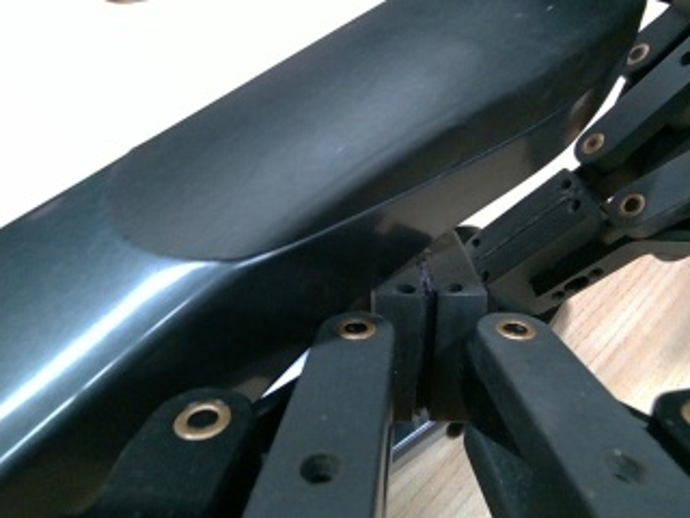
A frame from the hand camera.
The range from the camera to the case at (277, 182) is 55 millimeters.
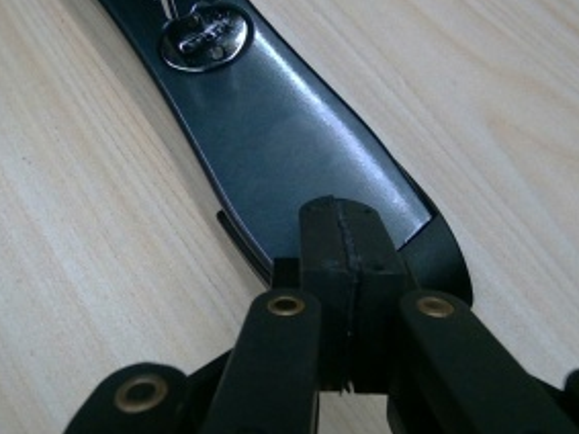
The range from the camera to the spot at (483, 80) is 145 millimeters.
